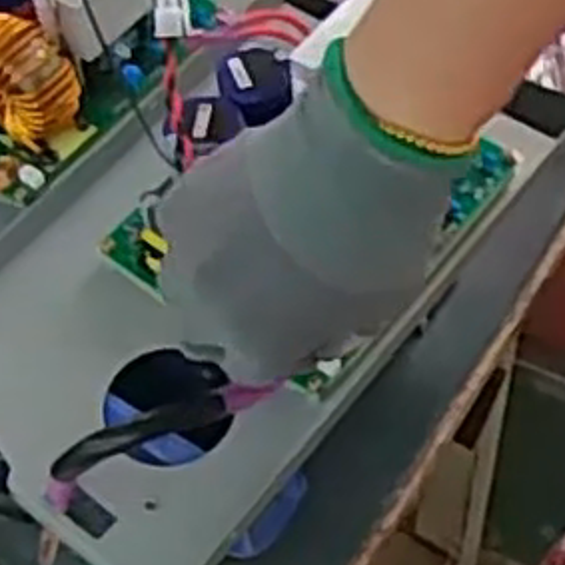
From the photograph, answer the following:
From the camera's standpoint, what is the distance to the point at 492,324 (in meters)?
0.67

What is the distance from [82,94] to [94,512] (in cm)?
19.8

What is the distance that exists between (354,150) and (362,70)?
0.03 m

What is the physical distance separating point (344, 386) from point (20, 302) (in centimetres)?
14.6

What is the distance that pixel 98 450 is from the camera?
499 mm

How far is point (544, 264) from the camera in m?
0.69

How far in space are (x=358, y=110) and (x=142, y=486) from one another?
189 millimetres

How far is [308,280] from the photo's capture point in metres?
0.45

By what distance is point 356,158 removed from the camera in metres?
0.43

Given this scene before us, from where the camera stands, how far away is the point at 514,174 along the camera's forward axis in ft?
1.97

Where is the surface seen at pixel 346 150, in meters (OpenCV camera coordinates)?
(0.020, -0.042, 0.428)

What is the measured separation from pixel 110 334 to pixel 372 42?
0.20 m

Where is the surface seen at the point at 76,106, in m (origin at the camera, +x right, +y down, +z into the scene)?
(-0.095, -0.081, 0.610)

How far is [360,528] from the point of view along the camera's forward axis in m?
0.61

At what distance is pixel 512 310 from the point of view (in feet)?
2.21

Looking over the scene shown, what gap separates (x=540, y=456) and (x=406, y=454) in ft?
2.54

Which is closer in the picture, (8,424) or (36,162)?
(8,424)

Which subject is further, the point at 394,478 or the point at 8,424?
the point at 394,478

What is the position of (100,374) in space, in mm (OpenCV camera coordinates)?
(-76, 38, 560)

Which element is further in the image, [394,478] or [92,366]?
[394,478]

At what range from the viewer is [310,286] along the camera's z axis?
1.483ft
